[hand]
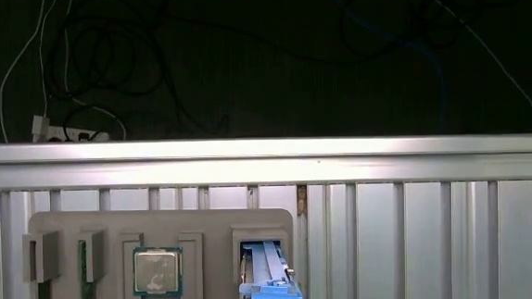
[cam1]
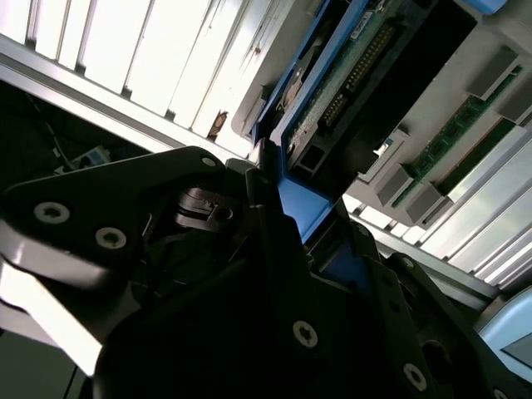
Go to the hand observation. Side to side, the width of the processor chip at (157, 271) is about 36 millimeters.
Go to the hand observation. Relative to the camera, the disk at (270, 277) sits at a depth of 168 millimeters.
